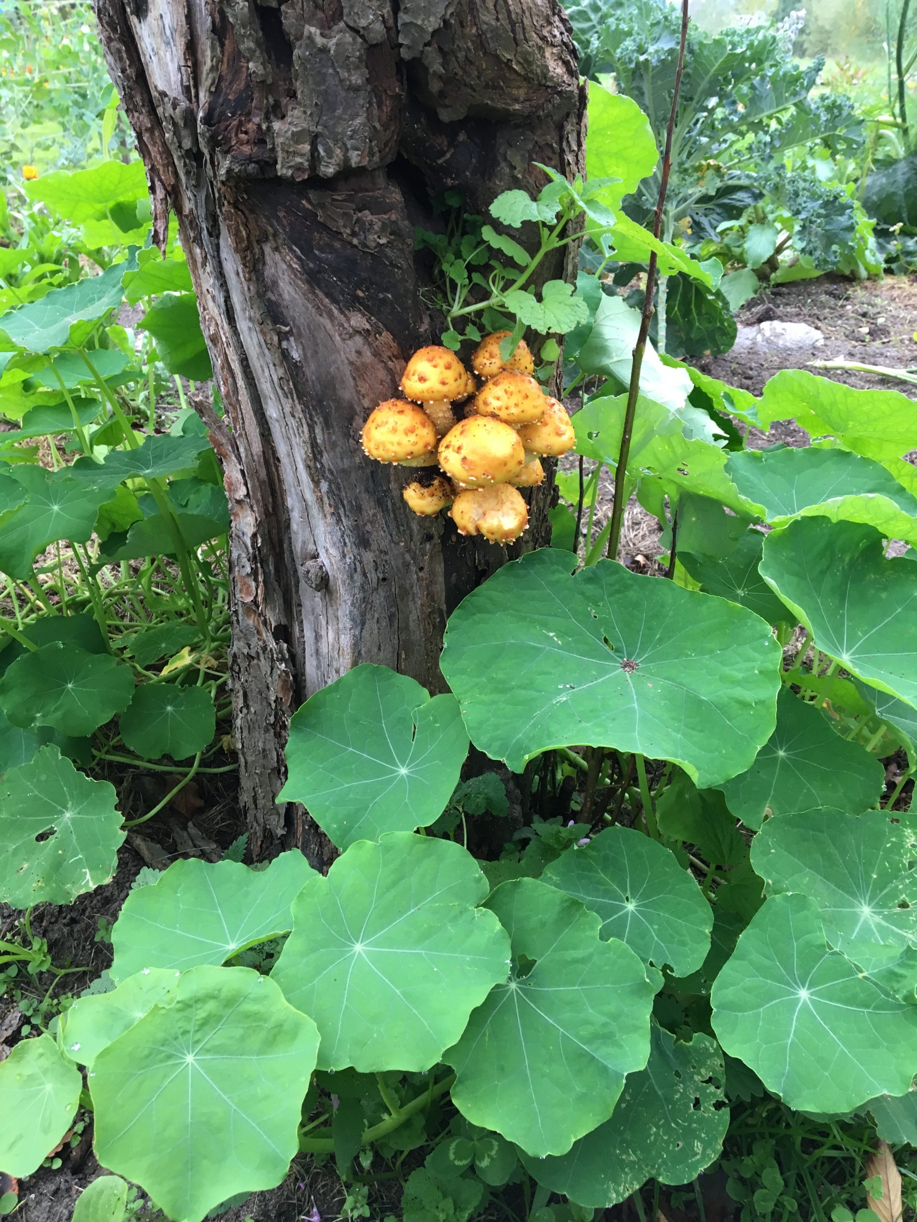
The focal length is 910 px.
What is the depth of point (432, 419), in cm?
42.3
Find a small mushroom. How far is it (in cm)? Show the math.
Position in the image: (481, 452)
Endpoints: (439, 452), (525, 452)
Apparent size = 525 − 439 = 86 px
True size ≈ 3.7 cm
Depth = focal length × true size / apparent size = 910 × 3.7 / 86 = 39.2 cm
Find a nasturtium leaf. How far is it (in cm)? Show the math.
Position in the image: (610, 668)
Endpoints: (445, 639), (775, 694)
Apparent size = √((775 − 445)² + (694 − 639)²) = 335 px
True size ≈ 16.1 cm
Depth = focal length × true size / apparent size = 910 × 16.1 / 335 = 43.7 cm
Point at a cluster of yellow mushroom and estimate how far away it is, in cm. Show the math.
Position in the image: (471, 439)
Endpoints: (415, 353), (527, 522)
Apparent size = √((527 − 415)² + (522 − 353)²) = 203 px
True size ≈ 9.1 cm
Depth = focal length × true size / apparent size = 910 × 9.1 / 203 = 40.8 cm
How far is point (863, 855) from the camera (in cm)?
44.1
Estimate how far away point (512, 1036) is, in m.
0.395
